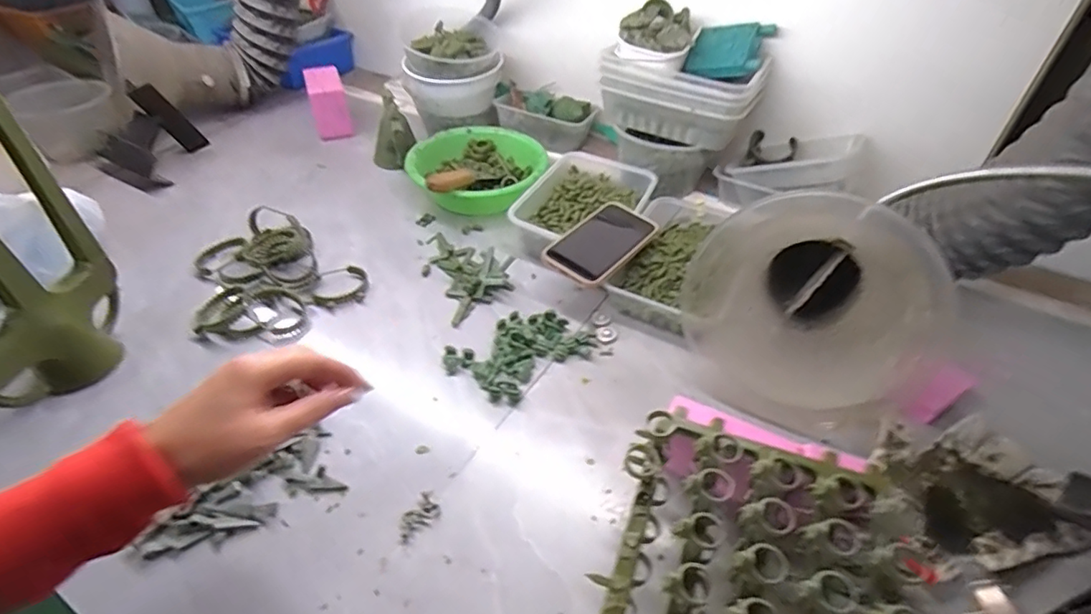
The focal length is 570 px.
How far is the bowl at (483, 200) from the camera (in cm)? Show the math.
Opposite edges: (403, 167), (547, 167)
Physical span ≈ 21.6 cm
Span in pixels = 547 − 403 = 144 px
Distance from the camera = focal length × physical span ÷ span in pixels = 570 × 21.6 ÷ 144 = 85.5 cm
